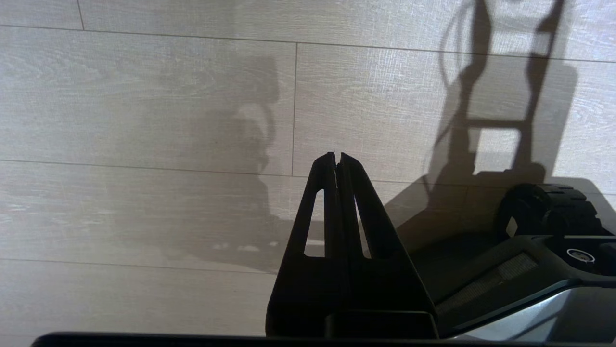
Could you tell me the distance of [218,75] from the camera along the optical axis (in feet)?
1.48

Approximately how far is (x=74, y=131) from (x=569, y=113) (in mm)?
757

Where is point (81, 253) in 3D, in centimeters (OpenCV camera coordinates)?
(-43.2, 14.4, 58.1)

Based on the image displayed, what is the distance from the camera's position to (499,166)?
49.8 centimetres

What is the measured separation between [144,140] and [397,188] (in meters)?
0.41

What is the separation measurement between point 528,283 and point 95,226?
2.132 feet

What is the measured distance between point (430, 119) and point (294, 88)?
209 millimetres

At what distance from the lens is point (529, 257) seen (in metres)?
0.32

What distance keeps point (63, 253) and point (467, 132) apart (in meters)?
0.74

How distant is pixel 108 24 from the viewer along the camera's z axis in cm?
42.6

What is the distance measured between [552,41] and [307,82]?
33.8cm

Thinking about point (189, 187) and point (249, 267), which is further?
point (249, 267)

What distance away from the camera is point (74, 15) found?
1.387 ft

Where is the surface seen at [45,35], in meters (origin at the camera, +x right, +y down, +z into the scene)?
(-0.370, -0.197, 0.433)

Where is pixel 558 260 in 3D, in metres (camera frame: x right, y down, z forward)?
(0.237, 0.081, 0.297)

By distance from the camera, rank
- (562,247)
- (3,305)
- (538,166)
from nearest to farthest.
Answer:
(562,247)
(538,166)
(3,305)

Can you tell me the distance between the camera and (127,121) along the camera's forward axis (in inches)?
18.88

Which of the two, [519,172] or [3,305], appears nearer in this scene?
[519,172]

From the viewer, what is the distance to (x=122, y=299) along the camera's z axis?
623 mm

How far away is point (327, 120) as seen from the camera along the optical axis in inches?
18.64

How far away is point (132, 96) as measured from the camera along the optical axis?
46.4cm

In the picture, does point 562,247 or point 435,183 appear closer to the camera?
point 562,247

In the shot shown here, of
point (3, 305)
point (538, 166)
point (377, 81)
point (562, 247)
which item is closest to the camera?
point (562, 247)
